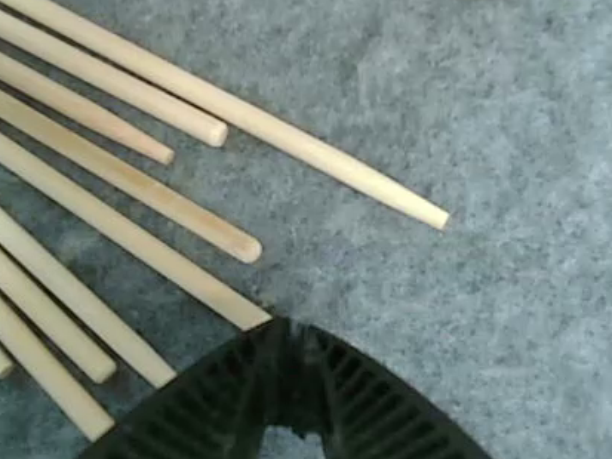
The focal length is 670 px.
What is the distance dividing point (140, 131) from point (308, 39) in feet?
0.14

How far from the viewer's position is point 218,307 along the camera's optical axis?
139 mm

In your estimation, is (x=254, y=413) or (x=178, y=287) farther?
(x=178, y=287)

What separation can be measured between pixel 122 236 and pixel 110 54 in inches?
1.61

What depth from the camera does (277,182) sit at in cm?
14.3

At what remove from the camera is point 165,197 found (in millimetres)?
143

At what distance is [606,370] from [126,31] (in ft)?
0.41

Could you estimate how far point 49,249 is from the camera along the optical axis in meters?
0.15

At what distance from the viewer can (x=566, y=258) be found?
0.436 ft

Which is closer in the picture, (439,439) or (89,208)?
(439,439)

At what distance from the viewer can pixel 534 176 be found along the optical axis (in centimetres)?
13.6

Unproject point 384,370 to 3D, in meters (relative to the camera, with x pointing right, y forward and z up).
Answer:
(0.013, 0.109, -0.023)

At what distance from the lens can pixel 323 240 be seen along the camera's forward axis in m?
0.14

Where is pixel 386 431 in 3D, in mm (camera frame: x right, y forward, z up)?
(12, 97, -29)

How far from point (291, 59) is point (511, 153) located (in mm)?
52

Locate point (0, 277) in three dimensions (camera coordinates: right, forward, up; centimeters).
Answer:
(-6.4, 14.5, -1.0)

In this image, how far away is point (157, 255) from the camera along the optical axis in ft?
0.47

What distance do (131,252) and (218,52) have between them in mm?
48

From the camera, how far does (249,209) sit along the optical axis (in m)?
0.14

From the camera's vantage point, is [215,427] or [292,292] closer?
[215,427]

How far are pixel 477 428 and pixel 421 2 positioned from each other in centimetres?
9.0
